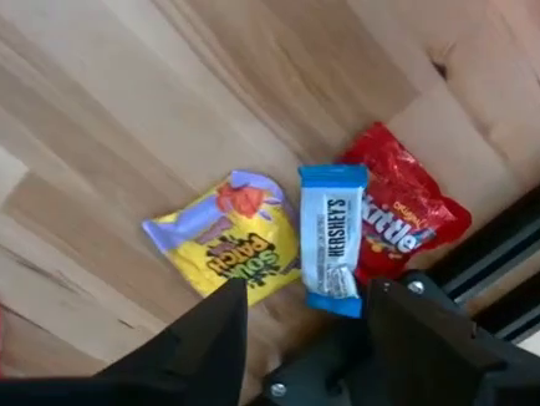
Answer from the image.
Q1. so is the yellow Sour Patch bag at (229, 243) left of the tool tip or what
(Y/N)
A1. Y

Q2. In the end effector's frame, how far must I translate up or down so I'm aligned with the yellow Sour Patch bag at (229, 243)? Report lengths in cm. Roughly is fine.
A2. 3 down

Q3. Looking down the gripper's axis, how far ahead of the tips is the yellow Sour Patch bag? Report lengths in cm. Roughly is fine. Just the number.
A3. 10

